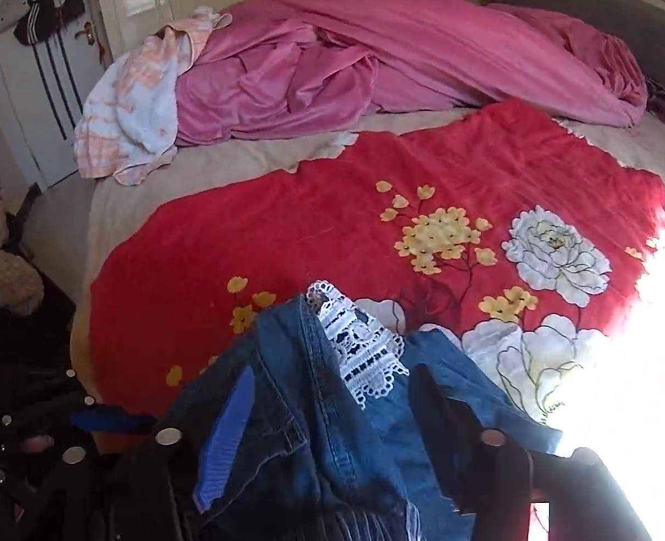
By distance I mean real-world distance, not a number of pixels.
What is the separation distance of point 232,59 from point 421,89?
361 millimetres

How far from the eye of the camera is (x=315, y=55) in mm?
521

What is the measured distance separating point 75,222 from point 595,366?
7.049ft

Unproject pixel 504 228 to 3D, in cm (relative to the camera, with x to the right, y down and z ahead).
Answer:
(16.2, -4.1, 28.9)

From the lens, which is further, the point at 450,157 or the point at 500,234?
the point at 450,157

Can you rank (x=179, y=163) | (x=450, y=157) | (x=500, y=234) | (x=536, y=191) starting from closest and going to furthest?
(x=500, y=234), (x=536, y=191), (x=450, y=157), (x=179, y=163)

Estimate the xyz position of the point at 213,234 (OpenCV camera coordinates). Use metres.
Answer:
(-0.118, -0.037, 0.321)

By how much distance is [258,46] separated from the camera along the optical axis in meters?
0.530

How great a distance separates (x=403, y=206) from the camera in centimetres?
32.3

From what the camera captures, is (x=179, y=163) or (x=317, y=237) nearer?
(x=317, y=237)

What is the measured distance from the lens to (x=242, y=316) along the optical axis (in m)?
0.246

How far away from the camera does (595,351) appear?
190 millimetres

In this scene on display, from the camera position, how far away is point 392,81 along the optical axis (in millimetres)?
560

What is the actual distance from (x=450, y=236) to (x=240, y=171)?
301 millimetres

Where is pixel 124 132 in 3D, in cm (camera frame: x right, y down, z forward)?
(-39.0, -26.4, 51.3)

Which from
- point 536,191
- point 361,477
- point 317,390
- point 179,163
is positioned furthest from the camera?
point 179,163

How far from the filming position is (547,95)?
1.770ft

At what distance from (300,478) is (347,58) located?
2.000 ft

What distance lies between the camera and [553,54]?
1.629 ft

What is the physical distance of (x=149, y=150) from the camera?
20.09 inches

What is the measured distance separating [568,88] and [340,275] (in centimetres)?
70.8

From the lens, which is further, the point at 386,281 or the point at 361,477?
the point at 386,281

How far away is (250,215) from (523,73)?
1.994 ft
